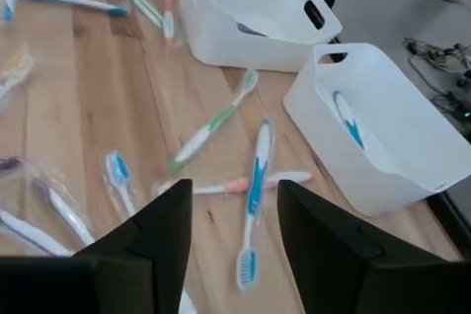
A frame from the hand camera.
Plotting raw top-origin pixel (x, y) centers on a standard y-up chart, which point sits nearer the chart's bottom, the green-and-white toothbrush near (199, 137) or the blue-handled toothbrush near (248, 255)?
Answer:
the green-and-white toothbrush
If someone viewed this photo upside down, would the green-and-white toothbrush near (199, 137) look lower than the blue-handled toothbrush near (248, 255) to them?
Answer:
yes
